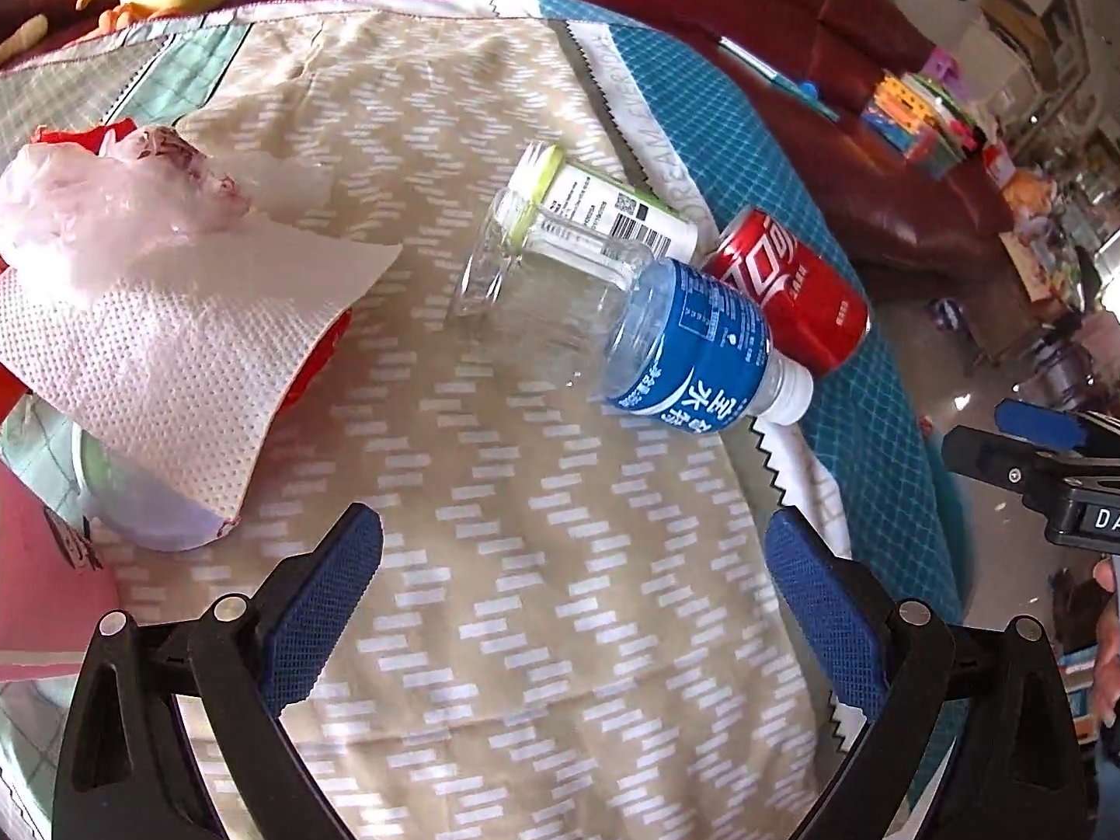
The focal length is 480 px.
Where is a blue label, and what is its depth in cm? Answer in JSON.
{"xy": [702, 374], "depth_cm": 16.6}
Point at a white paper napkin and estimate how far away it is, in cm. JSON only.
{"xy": [180, 367], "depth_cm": 9.8}
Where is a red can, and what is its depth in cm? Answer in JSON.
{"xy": [815, 315], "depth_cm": 22.3}
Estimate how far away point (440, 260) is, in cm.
20.8
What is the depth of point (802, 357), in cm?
23.6
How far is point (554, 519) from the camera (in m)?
0.17
